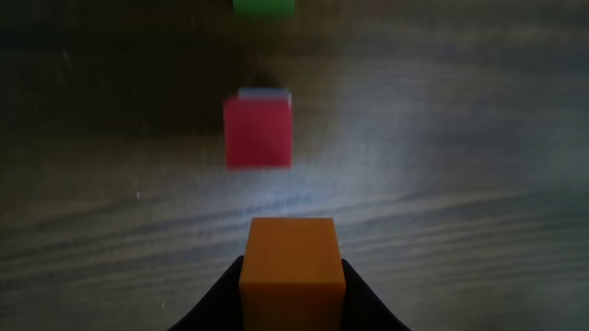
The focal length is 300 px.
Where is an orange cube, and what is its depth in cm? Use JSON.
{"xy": [291, 280], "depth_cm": 7.1}
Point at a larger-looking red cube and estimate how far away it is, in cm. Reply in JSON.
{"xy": [259, 118], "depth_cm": 10.8}
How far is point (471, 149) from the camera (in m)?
0.18
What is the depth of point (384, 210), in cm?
18.9
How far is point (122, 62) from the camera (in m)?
0.15
